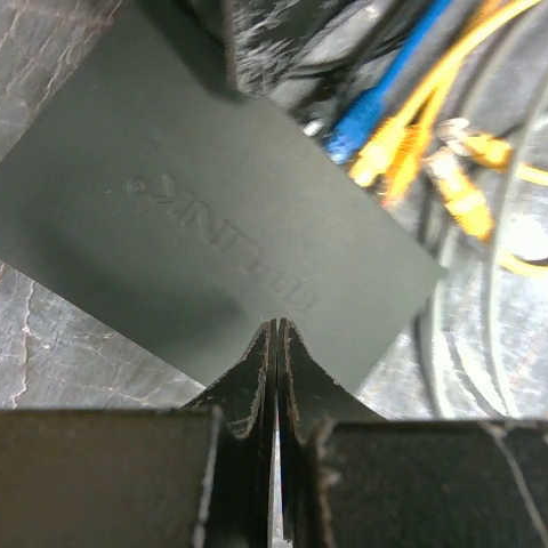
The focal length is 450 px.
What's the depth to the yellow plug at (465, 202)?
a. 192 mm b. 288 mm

a. 192 mm

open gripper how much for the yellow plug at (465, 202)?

15 mm

